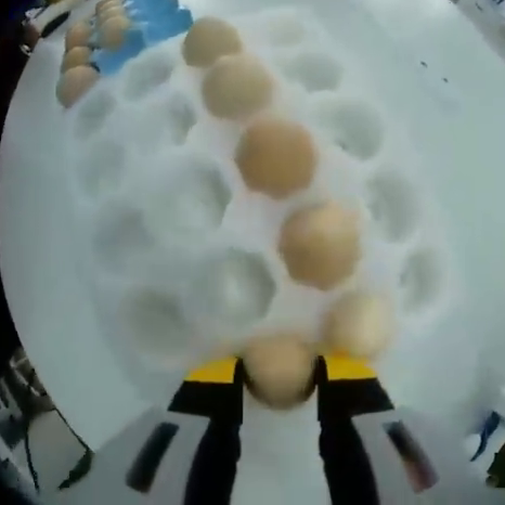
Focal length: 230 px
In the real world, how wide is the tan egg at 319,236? I'd say 1.4in.
